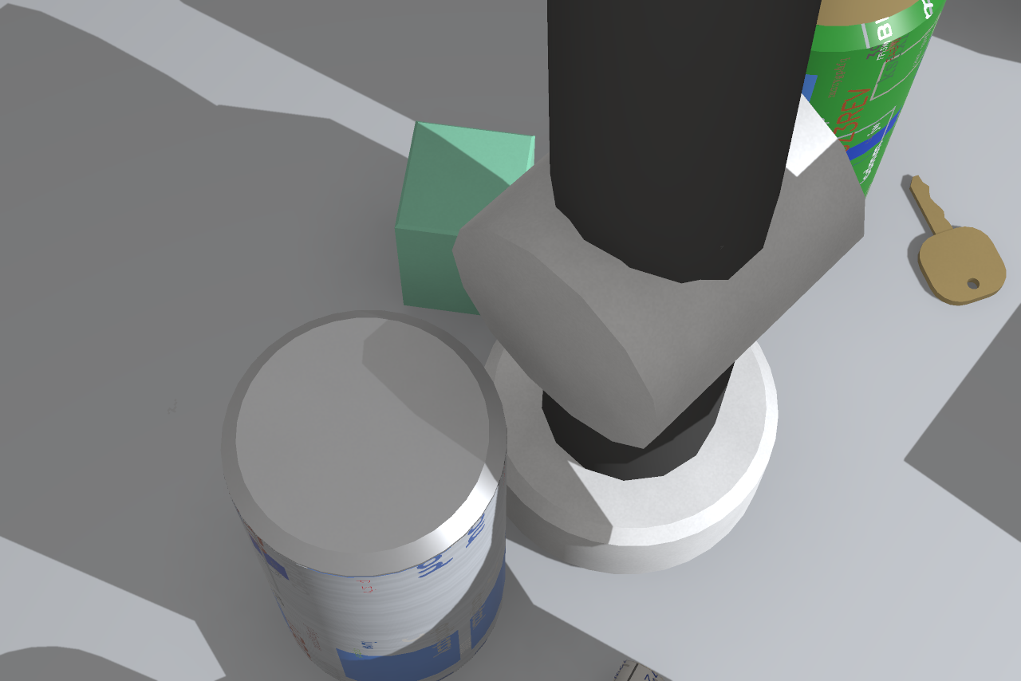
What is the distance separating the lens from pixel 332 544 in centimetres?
36.4

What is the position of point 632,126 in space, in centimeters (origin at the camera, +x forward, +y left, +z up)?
(30.5, -2.3, 4.0)

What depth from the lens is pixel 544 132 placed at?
553mm

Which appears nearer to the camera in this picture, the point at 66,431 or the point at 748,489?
the point at 748,489

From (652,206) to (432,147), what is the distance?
0.171 m

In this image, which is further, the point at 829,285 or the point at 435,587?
the point at 829,285

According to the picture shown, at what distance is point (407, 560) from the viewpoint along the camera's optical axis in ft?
1.200

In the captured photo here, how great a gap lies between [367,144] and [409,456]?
0.201m

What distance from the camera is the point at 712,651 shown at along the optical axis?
479 millimetres

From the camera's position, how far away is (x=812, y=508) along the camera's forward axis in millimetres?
497

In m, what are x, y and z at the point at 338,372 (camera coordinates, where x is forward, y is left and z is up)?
(0.382, 0.040, -0.008)

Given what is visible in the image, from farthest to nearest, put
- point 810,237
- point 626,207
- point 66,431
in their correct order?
point 66,431, point 810,237, point 626,207

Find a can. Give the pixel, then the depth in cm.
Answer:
[373, 493], 36.9 cm

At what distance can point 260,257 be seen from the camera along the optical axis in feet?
1.746

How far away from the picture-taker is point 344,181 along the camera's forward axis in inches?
21.43

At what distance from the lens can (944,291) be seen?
1.724ft

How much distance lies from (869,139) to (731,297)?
0.408 feet

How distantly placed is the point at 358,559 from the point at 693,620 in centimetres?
15.1
